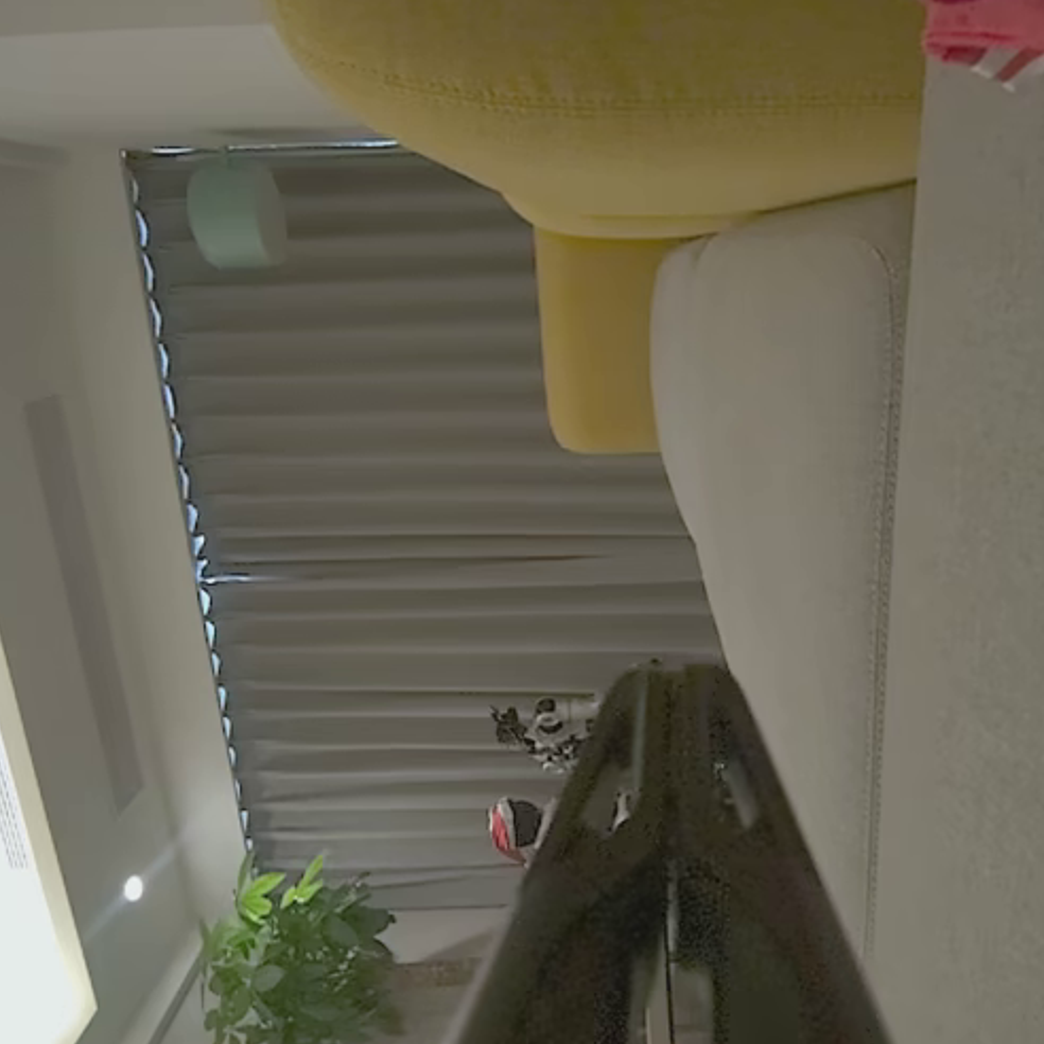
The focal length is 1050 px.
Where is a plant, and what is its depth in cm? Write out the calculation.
Position in the image: (298, 960)
Edge pixels: (213, 1038), (372, 904)
Size in the image = sqrt((372 - 213)^2 + (1038 - 904)^2) = 208 px
Physical size: about 67.8 cm
Distance = focal length * physical size / size in the image = 1050 * 67.8 / 208 = 342.3 cm
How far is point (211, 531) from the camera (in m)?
3.917
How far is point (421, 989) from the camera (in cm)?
381.4
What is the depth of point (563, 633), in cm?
408.7
